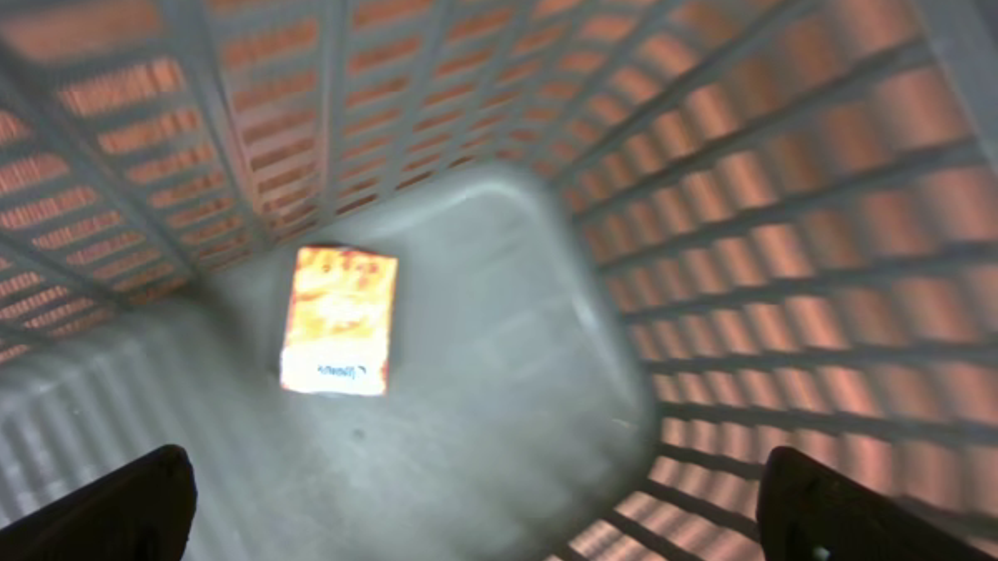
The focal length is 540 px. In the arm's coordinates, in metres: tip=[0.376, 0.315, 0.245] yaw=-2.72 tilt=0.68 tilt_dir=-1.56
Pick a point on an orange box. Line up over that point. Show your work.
Orange box: pixel (338, 335)
Spot straight below the gripper: (345, 406)
Error right in the picture: about -0.007 m
Error up in the picture: about 0.037 m
Picture right, in the arm's axes = (cos(yaw), sin(yaw)) = (cos(-2.72), sin(-2.72)) = (-0.912, -0.409)
Picture up, in the arm's axes = (-sin(yaw), cos(yaw)) = (0.409, -0.912)
Move = error right * picture right + error up * picture up = -0.007 * (-0.912, -0.409) + 0.037 * (0.409, -0.912) = (0.022, -0.031) m
Goal = tip + move = (0.376, 0.315) + (0.022, -0.031) = (0.398, 0.284) m
Distance to move = sqrt(0.022^2 + (-0.031)^2) = 0.038 m
Lined up before the move (within 0.02 m)? 0.038 >= 0.02, so no
